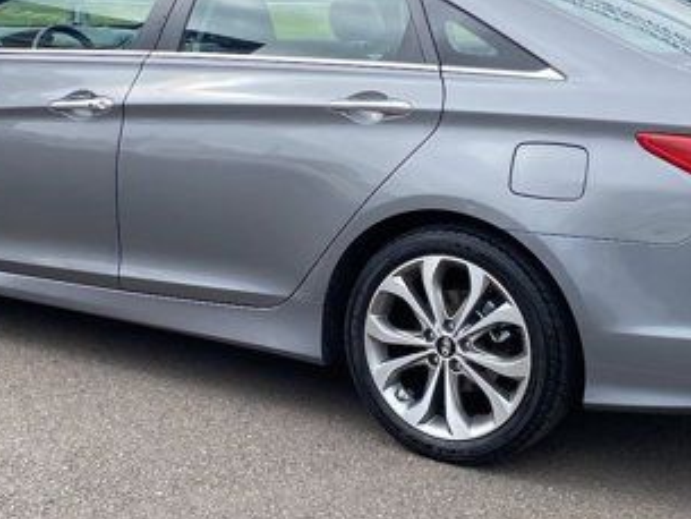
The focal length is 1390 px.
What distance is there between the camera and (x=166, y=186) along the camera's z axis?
15.2ft

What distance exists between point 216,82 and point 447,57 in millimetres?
819

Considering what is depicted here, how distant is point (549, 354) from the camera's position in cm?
399

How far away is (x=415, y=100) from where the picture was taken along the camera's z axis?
4213 mm

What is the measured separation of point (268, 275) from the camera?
4.50 m

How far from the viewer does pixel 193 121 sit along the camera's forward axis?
15.0ft

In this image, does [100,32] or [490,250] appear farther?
[100,32]

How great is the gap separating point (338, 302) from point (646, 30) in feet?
4.33

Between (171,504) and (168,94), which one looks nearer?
(171,504)

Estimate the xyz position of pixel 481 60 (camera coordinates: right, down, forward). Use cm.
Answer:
(41, -61, 421)

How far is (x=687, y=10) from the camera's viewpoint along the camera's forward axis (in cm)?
514

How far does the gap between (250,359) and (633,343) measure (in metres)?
1.77

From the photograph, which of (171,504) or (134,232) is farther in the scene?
(134,232)

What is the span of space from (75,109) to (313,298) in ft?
3.70

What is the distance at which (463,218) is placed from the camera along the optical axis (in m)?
4.12

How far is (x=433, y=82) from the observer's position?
166 inches

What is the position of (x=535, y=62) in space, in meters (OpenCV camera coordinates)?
(0.57, -0.59, 4.12)

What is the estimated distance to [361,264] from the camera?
4.38m

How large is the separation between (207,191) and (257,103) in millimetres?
339

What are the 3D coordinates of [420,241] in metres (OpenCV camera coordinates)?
(0.22, -0.06, 4.15)

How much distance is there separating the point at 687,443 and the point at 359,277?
1214mm
